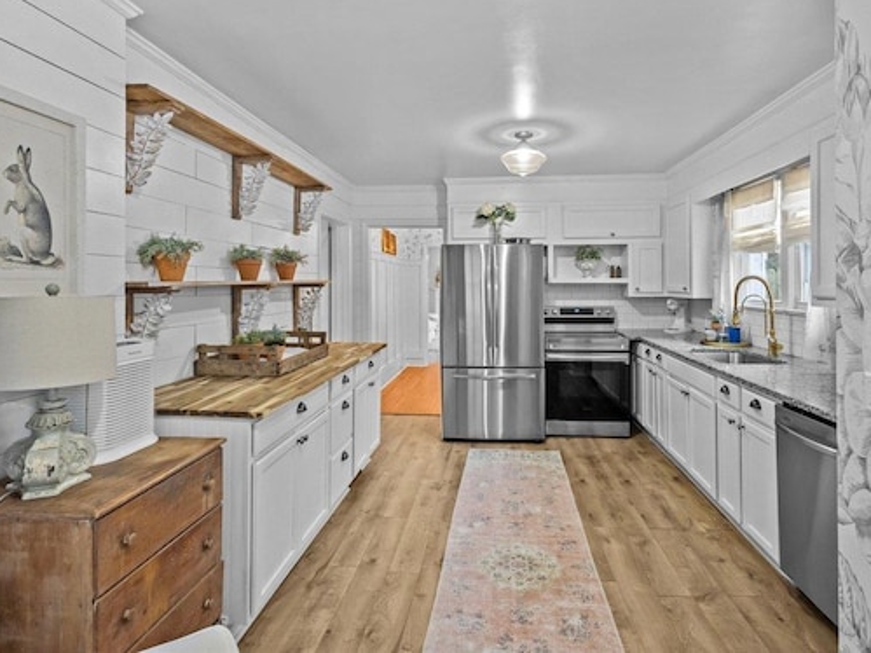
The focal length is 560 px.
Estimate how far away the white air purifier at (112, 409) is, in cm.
178.3
